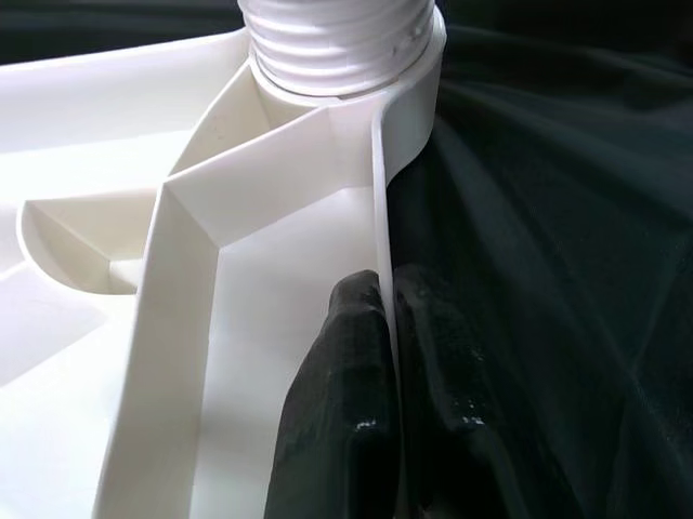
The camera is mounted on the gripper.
the depth at the spot at pixel (x=458, y=310)? Use a full sentence.
From the look of it, the spot at pixel (x=458, y=310) is 7.2cm from the camera.
For the log: distance between the spot at pixel (x=611, y=364) and the spot at pixel (x=328, y=271)? Use a full sentence.
The distance separating the spot at pixel (x=611, y=364) and the spot at pixel (x=328, y=271) is roughly 8.3cm.
Answer this for the image: the spot at pixel (x=318, y=380) closer to the camera than the spot at pixel (x=219, y=310)? (Y/N)
Y
So how far away from us is the spot at pixel (x=328, y=271) in this picture? Use a full sentence.
Seen from the camera, the spot at pixel (x=328, y=271) lies at a depth of 14.3cm.
What's the camera depth reading for the spot at pixel (x=611, y=364)? Use a full sentence.
The image puts the spot at pixel (x=611, y=364) at a depth of 10.4cm.
how far is it the spot at pixel (x=219, y=310) to the spot at pixel (x=458, y=310)
Use a full sentence.
Between the spot at pixel (x=219, y=310) and the spot at pixel (x=458, y=310), the distance is 9.5cm.
If you measured from the camera, would the spot at pixel (x=471, y=101) or the spot at pixel (x=177, y=176) be closer? Use a full sentence.
In the comparison between the spot at pixel (x=471, y=101) and the spot at pixel (x=177, y=176), the closer to the camera is the spot at pixel (x=177, y=176).
